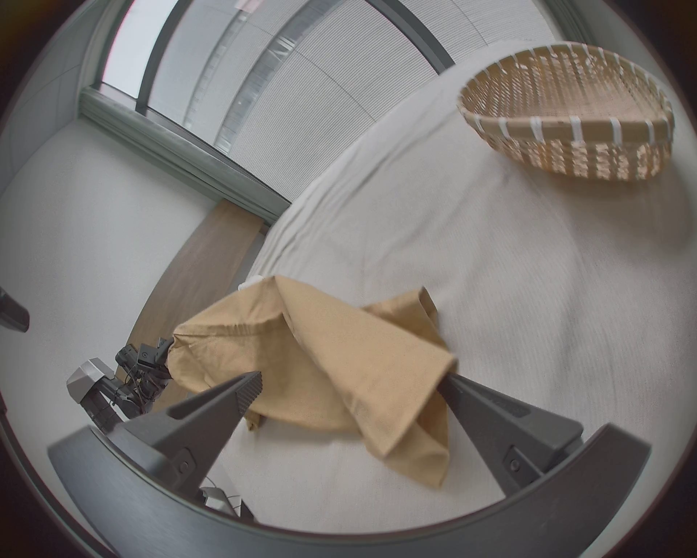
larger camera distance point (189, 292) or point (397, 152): point (189, 292)
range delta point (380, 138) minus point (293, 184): -72.3 cm
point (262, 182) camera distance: 128.4 cm
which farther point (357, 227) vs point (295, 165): point (295, 165)
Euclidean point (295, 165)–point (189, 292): 107.6 cm
